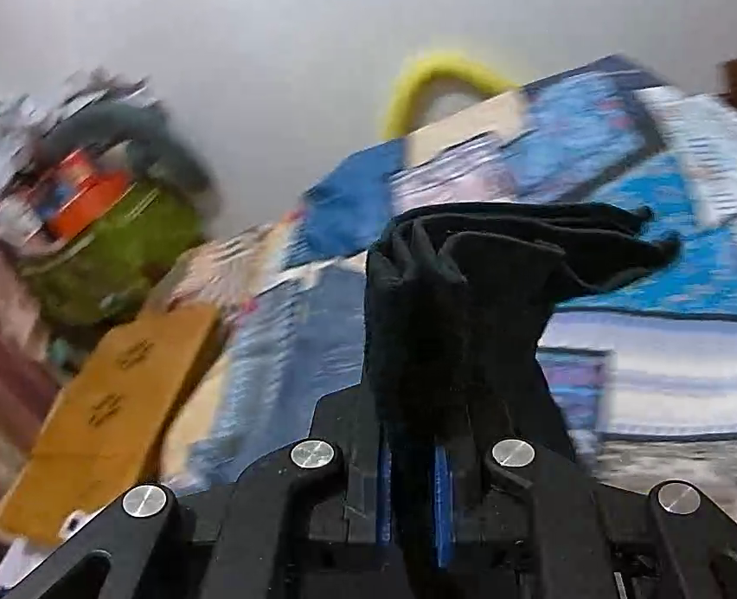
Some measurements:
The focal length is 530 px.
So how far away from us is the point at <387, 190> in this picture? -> 825 mm
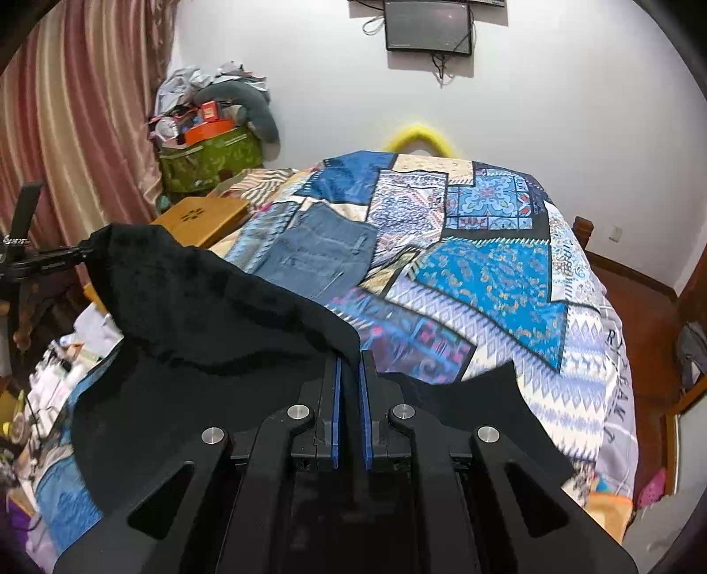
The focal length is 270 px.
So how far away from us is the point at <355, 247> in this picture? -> 496 mm
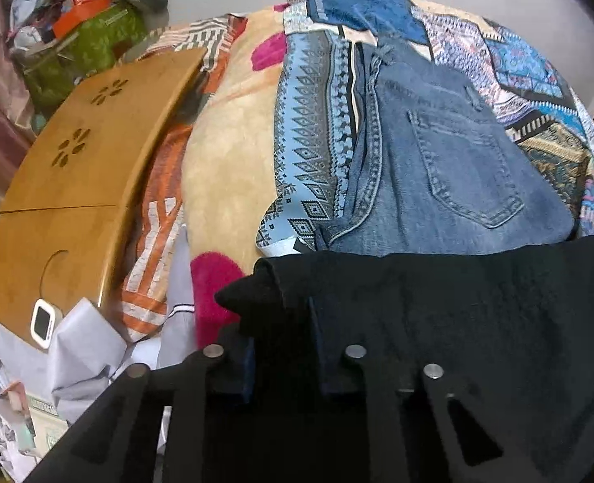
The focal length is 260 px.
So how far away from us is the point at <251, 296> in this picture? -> 104 mm
